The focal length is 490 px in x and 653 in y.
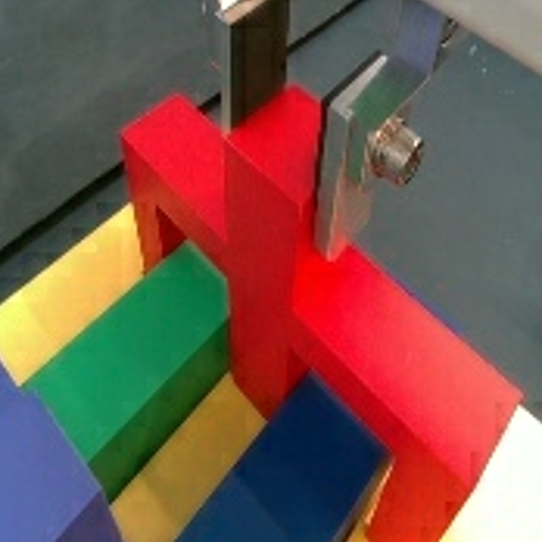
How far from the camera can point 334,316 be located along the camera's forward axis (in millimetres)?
152

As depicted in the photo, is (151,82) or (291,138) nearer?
(291,138)

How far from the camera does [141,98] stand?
1.209 ft

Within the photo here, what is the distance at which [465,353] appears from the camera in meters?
0.147

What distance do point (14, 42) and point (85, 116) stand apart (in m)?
0.056

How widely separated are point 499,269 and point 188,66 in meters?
0.261

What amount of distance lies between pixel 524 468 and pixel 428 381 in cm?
9.1

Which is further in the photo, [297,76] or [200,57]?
[297,76]

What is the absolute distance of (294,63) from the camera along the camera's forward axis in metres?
0.457

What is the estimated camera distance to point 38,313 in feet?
0.746

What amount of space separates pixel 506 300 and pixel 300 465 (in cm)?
21.0

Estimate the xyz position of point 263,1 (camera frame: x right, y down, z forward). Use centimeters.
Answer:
(-0.2, -5.4, 13.1)

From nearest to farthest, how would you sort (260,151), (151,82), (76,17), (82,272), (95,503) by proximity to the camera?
(95,503)
(260,151)
(82,272)
(76,17)
(151,82)

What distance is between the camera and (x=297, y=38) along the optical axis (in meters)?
0.463

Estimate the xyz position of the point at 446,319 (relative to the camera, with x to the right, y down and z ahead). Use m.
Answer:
(0.111, 0.023, 0.310)

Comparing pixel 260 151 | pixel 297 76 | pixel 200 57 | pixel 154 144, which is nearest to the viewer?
pixel 260 151

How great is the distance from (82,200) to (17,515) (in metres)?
0.264

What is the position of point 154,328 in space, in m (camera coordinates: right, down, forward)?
(-0.047, 0.017, 0.194)

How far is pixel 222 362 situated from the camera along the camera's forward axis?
0.701 ft

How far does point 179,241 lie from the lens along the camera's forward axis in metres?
0.228

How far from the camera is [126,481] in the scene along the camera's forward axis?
0.192 meters

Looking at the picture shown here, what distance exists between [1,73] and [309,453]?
0.903 ft

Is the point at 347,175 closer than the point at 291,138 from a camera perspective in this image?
Yes
